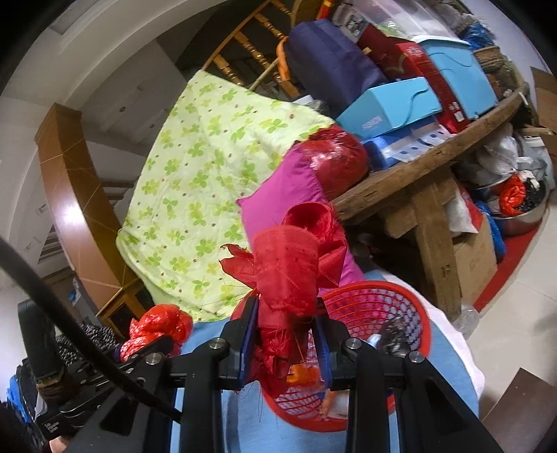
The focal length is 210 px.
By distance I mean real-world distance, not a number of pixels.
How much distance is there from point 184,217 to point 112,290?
0.71 m

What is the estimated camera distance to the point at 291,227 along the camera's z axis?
0.373 ft

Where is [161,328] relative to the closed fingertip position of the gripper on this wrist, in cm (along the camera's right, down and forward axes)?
(-12.8, 5.1, 5.9)

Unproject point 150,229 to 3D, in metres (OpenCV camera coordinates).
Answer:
(-0.851, -0.107, 1.201)

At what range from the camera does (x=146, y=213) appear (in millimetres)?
1194

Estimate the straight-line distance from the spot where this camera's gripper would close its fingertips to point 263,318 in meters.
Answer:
0.03

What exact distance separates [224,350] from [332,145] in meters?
0.47

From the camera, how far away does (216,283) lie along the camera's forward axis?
112.6 cm

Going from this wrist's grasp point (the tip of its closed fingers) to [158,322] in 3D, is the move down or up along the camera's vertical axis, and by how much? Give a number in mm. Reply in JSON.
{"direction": "down", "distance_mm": 44}

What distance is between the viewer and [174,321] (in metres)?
0.20

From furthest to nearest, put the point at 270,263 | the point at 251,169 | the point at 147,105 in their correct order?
the point at 147,105 > the point at 251,169 > the point at 270,263

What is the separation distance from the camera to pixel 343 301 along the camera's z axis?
14.45 inches

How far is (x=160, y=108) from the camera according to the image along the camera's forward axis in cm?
247.1

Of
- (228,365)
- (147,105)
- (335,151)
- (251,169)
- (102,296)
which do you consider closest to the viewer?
(228,365)

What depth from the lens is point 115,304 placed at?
105.6 centimetres

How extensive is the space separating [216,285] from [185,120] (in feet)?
3.50

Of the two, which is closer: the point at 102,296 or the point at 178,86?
the point at 102,296

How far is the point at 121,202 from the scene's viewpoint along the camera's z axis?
349.5 cm

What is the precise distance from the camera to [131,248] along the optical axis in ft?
3.88

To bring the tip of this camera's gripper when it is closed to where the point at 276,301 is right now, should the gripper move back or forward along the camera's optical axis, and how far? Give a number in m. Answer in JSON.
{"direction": "back", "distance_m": 0.025}

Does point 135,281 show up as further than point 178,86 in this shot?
No

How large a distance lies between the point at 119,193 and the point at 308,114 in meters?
4.43

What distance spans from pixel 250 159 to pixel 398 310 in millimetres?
706

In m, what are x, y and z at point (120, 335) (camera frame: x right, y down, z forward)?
(-1.160, 0.647, 1.115)

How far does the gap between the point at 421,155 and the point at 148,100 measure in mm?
3435

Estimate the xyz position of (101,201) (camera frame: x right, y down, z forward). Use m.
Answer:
(-1.409, -0.346, 1.200)

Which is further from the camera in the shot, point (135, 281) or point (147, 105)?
point (147, 105)
